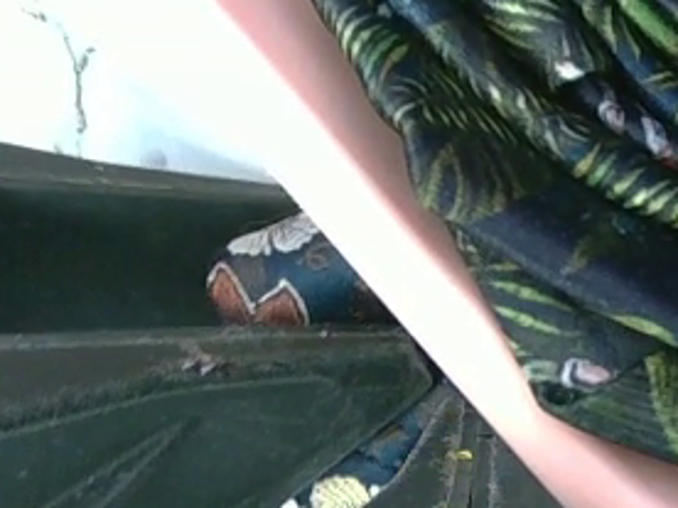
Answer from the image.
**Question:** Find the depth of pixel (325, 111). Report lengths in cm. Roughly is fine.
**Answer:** 8

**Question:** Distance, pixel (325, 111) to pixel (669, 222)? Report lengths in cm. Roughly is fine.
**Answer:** 3

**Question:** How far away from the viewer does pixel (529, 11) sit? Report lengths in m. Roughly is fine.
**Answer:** 0.08

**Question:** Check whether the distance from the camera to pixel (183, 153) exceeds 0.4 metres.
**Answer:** No.

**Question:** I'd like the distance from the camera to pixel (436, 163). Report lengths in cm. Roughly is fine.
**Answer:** 7

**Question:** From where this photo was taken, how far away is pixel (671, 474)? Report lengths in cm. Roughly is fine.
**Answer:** 7

